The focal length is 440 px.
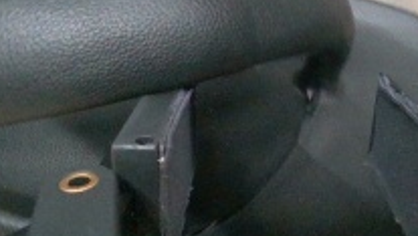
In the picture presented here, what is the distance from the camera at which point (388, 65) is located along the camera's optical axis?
0.174 meters

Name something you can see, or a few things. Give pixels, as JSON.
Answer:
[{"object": "strap", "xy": [65, 29]}]

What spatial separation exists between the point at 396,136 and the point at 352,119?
0.241ft

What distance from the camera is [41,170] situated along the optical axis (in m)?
0.117

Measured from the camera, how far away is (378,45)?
180 mm

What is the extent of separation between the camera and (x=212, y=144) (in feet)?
0.449

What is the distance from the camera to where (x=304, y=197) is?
12.9 centimetres

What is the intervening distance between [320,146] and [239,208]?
0.042 metres

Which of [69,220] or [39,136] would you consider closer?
[69,220]

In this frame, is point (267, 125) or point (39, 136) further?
point (267, 125)

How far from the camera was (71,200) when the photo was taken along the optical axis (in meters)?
0.064

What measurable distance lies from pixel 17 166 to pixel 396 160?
0.092 metres

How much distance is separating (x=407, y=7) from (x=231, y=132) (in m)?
0.118

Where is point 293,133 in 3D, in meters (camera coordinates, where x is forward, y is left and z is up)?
(0.150, -0.029, -0.005)

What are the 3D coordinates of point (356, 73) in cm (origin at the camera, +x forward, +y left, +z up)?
(17.0, -5.9, 1.8)

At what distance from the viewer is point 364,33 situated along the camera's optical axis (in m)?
0.183

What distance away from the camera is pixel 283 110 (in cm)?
15.6
